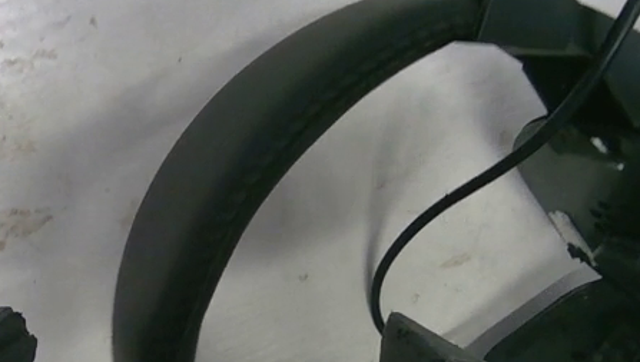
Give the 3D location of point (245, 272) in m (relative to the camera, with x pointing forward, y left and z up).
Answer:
(0.197, 0.024, -0.029)

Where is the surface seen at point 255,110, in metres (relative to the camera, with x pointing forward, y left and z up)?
(0.118, 0.012, 0.013)

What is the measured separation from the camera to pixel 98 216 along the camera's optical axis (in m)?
0.175

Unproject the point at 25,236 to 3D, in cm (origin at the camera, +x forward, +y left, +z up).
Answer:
(16.8, 8.5, -1.6)

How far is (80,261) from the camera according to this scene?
17.6cm

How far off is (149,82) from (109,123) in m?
0.016

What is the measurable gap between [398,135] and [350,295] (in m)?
0.056

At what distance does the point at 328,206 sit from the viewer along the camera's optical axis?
7.92 inches

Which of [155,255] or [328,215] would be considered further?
[328,215]

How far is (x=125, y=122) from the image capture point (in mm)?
171

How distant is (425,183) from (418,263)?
0.094 feet

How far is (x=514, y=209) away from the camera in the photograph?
0.227 m

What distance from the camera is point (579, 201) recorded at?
0.186 metres

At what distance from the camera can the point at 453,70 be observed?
0.204m

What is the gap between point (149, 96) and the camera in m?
0.172

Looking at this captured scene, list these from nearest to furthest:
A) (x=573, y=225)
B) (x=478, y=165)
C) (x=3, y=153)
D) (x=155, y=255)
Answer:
(x=155, y=255), (x=3, y=153), (x=573, y=225), (x=478, y=165)

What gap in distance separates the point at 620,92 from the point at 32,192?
0.148 meters

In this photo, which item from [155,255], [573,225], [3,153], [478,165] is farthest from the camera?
[478,165]

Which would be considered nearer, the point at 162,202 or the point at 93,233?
the point at 162,202

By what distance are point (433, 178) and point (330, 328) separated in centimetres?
6.1

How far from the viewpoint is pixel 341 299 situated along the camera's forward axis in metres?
0.212

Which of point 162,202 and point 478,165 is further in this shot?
point 478,165
